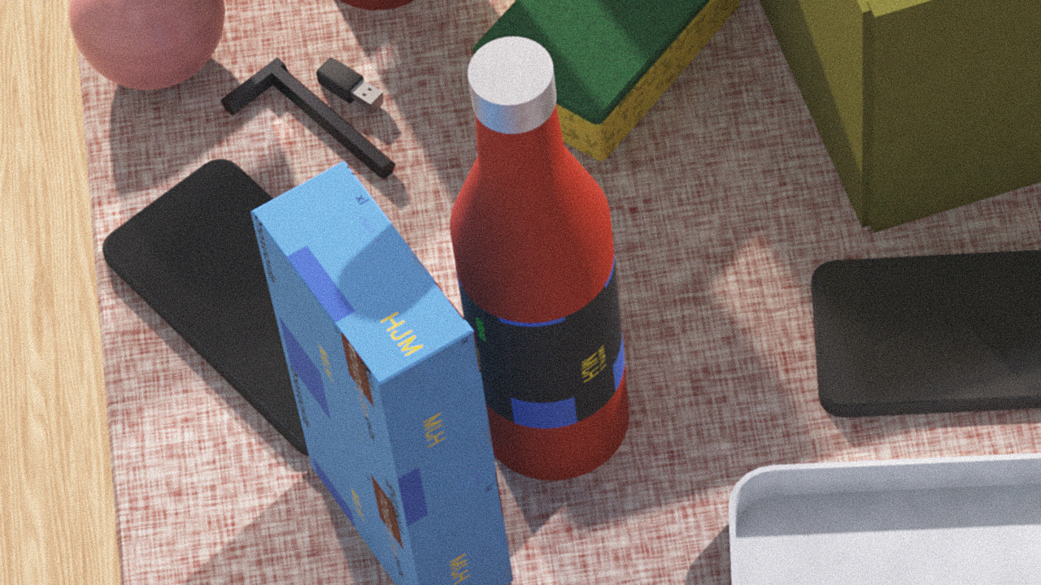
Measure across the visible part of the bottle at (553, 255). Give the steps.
Real size ≈ 5.9 cm
Edge pixels: (456, 270), (613, 246)
Size in the image = √((613 - 456)² + (270 - 246)²) = 159 px
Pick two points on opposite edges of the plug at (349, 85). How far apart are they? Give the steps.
Real size ≈ 3.2 cm
Edge pixels: (319, 67), (381, 105)
Size in the image = √((381 - 319)² + (105 - 67)²) = 73 px
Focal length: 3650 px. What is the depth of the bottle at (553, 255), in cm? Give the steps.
Distance = focal length · real size / size in the image = 3650 · 5.9 / 159 = 135.4 cm
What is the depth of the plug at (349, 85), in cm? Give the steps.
Distance = focal length · real size / size in the image = 3650 · 3.2 / 73 = 160.0 cm
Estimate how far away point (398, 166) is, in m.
1.545
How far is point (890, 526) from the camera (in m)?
1.426
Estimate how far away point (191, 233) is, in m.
1.524
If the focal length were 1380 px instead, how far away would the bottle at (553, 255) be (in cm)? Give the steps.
Distance = focal length · real size / size in the image = 1380 · 5.9 / 159 = 51.2 cm
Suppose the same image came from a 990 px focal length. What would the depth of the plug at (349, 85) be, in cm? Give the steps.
Distance = focal length · real size / size in the image = 990 · 3.2 / 73 = 43.4 cm
